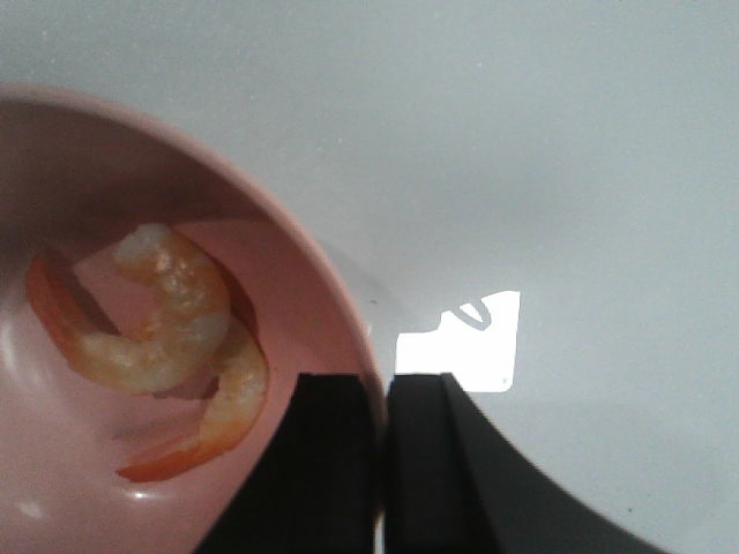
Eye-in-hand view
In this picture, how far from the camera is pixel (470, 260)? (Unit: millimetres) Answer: 165
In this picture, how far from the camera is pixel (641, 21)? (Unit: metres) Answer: 0.153
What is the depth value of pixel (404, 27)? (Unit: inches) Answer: 5.9
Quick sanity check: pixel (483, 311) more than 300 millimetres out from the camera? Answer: no
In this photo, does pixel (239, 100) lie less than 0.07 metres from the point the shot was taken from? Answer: no
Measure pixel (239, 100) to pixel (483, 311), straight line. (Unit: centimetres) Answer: 9.1
